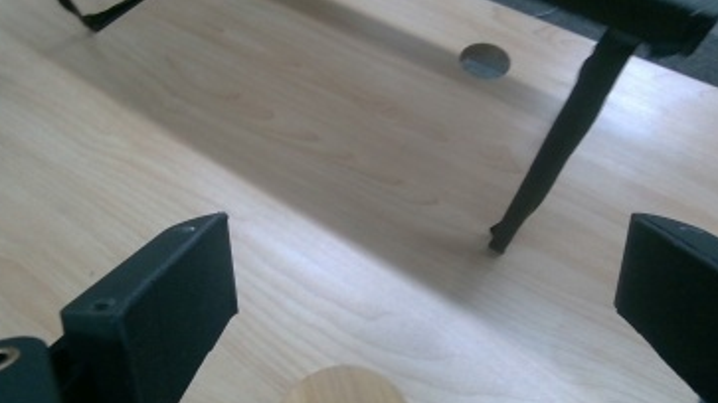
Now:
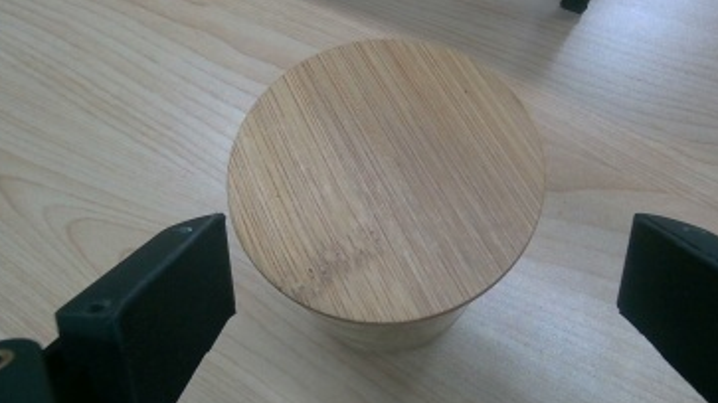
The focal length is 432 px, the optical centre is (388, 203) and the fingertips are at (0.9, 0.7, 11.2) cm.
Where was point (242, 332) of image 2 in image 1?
out of view
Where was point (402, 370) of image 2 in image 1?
out of view
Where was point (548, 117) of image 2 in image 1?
[467, 336]
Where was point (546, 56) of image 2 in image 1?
[473, 286]
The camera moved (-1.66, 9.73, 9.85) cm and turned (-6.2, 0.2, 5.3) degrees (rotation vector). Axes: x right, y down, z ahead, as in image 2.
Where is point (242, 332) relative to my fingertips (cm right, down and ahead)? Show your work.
In image 1: out of view, so can't triangulate
Depth ~ 18.9 cm
Right of the camera = (x - centre x) * depth / focal length = (242 - 388) * 18.9 / 432 = -6.4 cm
Down from the camera = (y - centre y) * depth / focal length = (332 - 203) * 18.9 / 432 = 5.6 cm
From the fingertips = (right, down, depth) - fingertips = (-6.4, 5.6, 18.9) - (0.9, 0.7, 11.2) = (-7.3, 4.9, 7.7) cm
Is that point where the fingertips would close? no
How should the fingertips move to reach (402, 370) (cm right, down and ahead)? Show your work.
In image 1: out of view, so can't triangulate
Depth ~ 18.1 cm
Right of the camera = (x - centre x) * depth / focal length = (402 - 388) * 18.1 / 432 = 0.6 cm
Down from the camera = (y - centre y) * depth / focal length = (370 - 203) * 18.1 / 432 = 7.0 cm
From the fingertips = (right, down, depth) - fingertips = (0.6, 7.0, 18.1) - (0.9, 0.7, 11.2) = (-0.3, 6.3, 6.9) cm
Is that point where the fingertips would close? no
